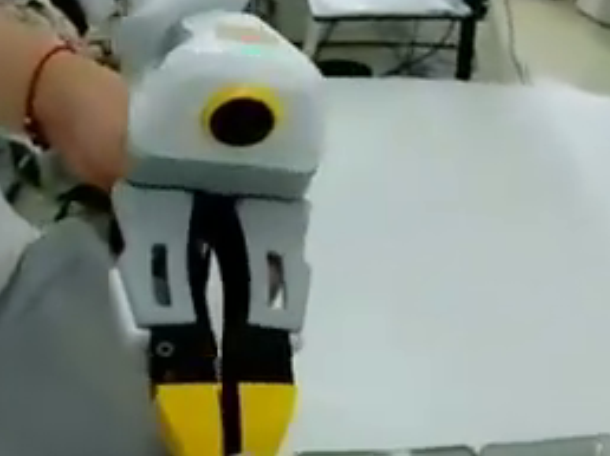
Estimate how far from the lens the spot at pixel (197, 176) is. In millimetres, please. Return JSON. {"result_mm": 190}
What distance is the spot at pixel (93, 131) from the camera at? In millimetres, please. Return JSON. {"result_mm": 239}
The spot at pixel (197, 176) to the spot at pixel (275, 391), how far? In millimetres, please. Return JSON. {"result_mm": 86}
How far is the spot at pixel (391, 131) from the spot at pixel (322, 421)? In millimetres, please. Return JSON. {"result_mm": 425}
Compared to the spot at pixel (275, 391), how much farther from the lens is the spot at pixel (322, 421)? In millimetres, please. Return JSON. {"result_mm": 179}
Tell me how far it is between the spot at pixel (93, 131) and the spot at pixel (570, 228). In millimetres, please. Return JSON. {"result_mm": 489}
Tell me how far into the scene the spot at pixel (570, 228) sits, measured from the camera. In millimetres, please. Return JSON. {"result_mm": 507}
Ranking the spot at pixel (388, 277) and the spot at pixel (391, 131) by distance from the camera, which comes out farther? Return JSON. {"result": "spot at pixel (391, 131)"}
